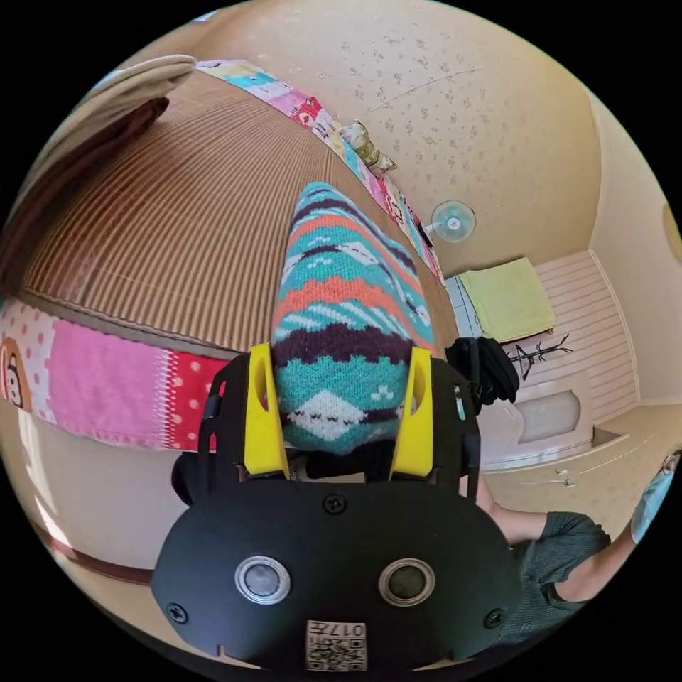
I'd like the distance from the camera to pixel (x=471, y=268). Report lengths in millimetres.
Estimated at 2926 millimetres.
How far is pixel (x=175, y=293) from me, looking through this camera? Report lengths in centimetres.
Its depth is about 21.1 centimetres.
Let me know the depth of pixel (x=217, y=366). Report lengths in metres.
Roughly 0.240 metres.
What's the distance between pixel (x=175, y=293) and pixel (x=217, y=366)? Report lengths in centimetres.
About 11.8 centimetres, straight-line.
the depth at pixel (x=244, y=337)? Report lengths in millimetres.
Around 278 millimetres.
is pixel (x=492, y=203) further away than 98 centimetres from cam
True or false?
True.
